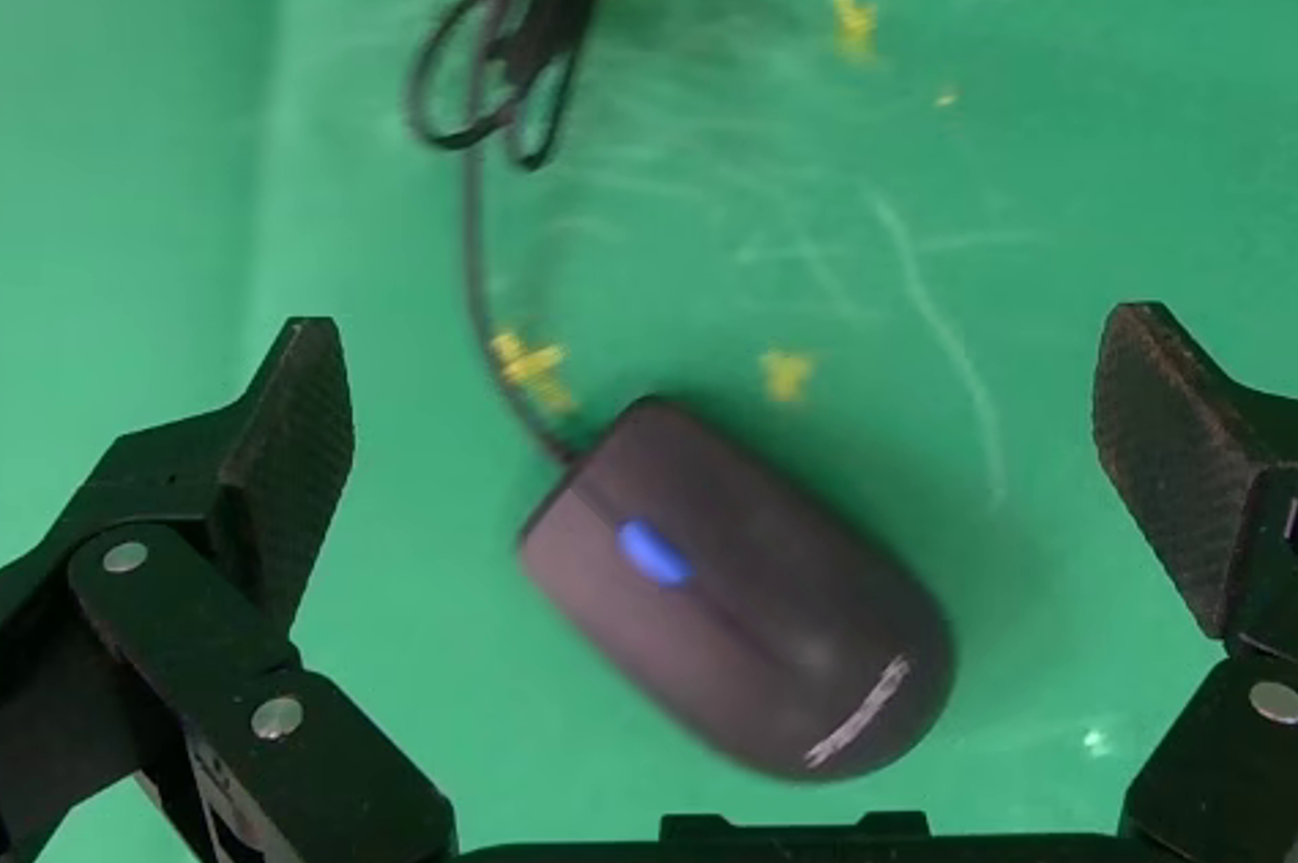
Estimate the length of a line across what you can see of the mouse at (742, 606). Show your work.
Real span ≈ 5.7 cm
Opposite edges: (662, 707), (824, 505)
Span in pixels = √((824 - 662)² + (707 - 505)²) = 259 px
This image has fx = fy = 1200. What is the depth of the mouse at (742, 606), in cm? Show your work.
Distance = focal length × real span / span in pixels = 1200 × 5.7 / 259 = 26.4 cm
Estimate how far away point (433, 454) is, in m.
0.253
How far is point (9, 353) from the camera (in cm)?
23.4
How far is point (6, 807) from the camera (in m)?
0.093
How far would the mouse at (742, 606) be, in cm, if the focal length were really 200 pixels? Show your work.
Distance = focal length × real span / span in pixels = 200 × 5.7 / 259 = 4.4 cm
